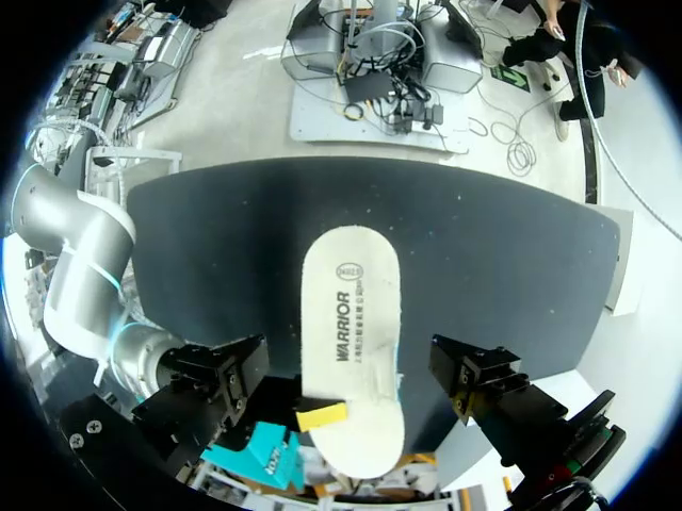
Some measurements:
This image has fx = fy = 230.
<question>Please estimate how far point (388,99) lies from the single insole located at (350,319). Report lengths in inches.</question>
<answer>roughly 38.1 in</answer>
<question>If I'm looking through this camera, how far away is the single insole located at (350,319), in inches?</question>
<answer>roughly 5.8 in</answer>
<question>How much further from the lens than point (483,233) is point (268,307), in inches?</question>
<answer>roughly 2.5 in</answer>
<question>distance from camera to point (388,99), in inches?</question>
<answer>roughly 30.0 in</answer>
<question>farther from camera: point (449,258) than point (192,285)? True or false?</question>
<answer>false</answer>
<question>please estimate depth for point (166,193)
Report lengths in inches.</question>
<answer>roughly 12.1 in</answer>
